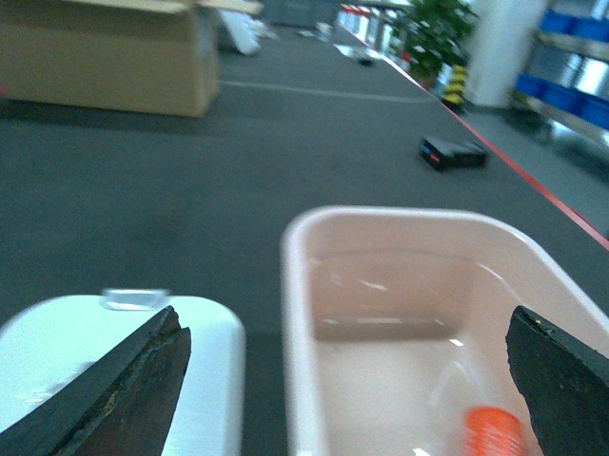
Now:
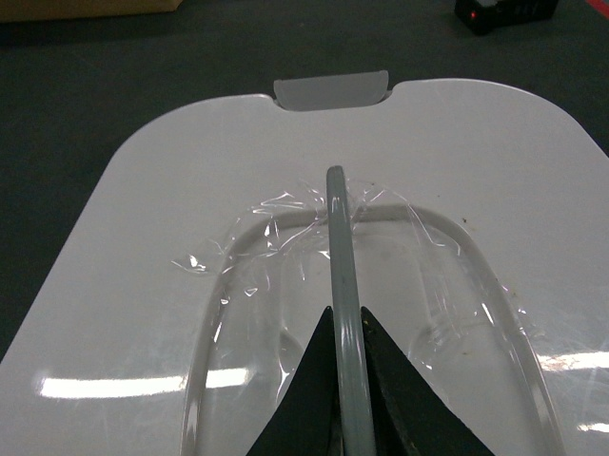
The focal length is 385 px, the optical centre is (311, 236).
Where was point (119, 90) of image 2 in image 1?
[163, 174]
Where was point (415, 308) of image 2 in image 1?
hidden
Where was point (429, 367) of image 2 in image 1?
hidden
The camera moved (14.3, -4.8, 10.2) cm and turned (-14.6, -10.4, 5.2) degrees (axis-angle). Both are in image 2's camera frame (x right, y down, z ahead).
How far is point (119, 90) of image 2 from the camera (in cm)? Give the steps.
In image 1: (163, 174)
Lens distortion: small
With the camera's turn undone = (163, 174) rotated by (14.6, 10.4, -5.2) degrees = (222, 84)
Disparity in x = 222 - 119 = 103 px
Pixels from centre = 222 - 311 = -89 px
Depth = (focal length * move right - pixels from centre * move ahead) / disparity = (385 * 14.3 - (-89) * 10.2) / 103 = (5505.5 - (-907.8)) / 103 = 6413.3 / 103 = 62.3 cm
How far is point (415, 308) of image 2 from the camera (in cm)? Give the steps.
In image 1: hidden, so can't triangulate
Depth by eye ~ 12.6 cm
